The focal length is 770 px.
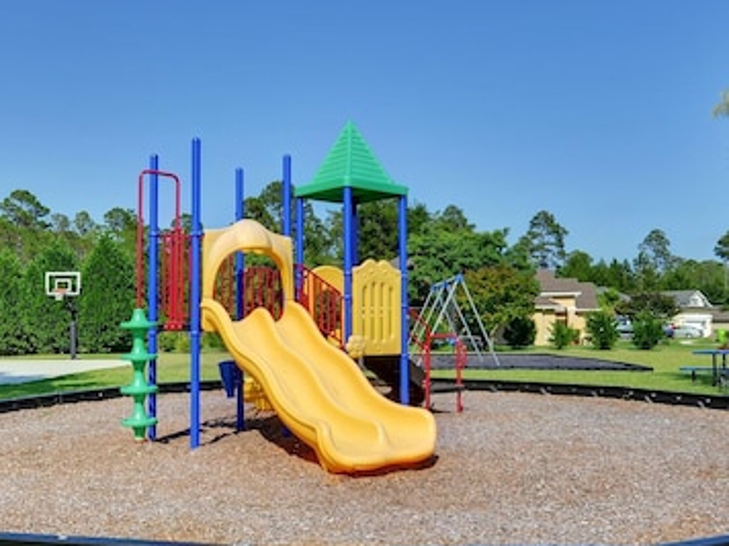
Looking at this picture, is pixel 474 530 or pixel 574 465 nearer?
pixel 474 530

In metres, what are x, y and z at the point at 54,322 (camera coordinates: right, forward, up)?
(-12.32, 29.94, -1.96)

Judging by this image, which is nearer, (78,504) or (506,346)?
(78,504)

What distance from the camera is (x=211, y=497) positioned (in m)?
5.70

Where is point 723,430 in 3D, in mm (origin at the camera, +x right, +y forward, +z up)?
(4333, 9328, -1916)

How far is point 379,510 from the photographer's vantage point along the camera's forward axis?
5.39 m

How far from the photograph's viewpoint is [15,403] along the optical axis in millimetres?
10898

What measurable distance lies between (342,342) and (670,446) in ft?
12.5

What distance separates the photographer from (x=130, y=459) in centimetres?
718

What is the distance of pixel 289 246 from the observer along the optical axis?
895cm

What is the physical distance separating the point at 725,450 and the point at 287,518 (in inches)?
199

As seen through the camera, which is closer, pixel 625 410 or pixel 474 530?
pixel 474 530

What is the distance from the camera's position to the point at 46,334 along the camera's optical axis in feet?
97.9

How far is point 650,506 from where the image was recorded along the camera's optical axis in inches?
219

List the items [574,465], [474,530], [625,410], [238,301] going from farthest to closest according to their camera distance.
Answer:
[625,410]
[238,301]
[574,465]
[474,530]

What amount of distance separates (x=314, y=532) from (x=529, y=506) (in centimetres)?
169

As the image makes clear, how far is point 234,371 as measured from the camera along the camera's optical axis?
9111mm

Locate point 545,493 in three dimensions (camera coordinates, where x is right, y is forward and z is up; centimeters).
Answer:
(141, 592, -173)

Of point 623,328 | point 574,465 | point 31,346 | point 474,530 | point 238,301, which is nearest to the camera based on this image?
point 474,530

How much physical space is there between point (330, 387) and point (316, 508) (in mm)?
2283

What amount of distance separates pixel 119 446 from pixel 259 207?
128 ft

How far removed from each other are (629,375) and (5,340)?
2292 cm

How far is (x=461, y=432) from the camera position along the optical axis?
9.05 metres
